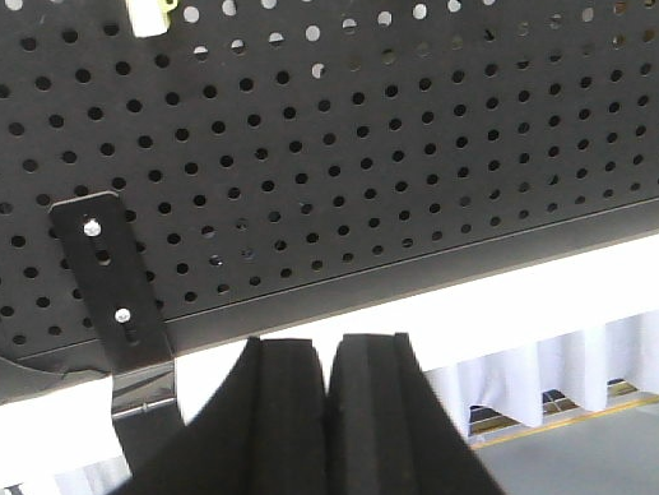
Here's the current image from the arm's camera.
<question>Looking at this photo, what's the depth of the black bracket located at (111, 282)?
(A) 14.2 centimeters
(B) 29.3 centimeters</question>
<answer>(B) 29.3 centimeters</answer>
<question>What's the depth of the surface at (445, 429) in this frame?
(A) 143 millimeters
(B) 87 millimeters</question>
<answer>(B) 87 millimeters</answer>
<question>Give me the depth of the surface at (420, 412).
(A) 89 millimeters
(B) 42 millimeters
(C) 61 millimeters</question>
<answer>(A) 89 millimeters</answer>
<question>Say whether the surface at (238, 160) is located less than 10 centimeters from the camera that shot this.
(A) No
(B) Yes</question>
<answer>(A) No</answer>
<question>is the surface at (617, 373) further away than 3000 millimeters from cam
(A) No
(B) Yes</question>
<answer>(A) No</answer>
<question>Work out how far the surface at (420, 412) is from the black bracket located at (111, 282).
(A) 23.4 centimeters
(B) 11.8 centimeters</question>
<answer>(A) 23.4 centimeters</answer>
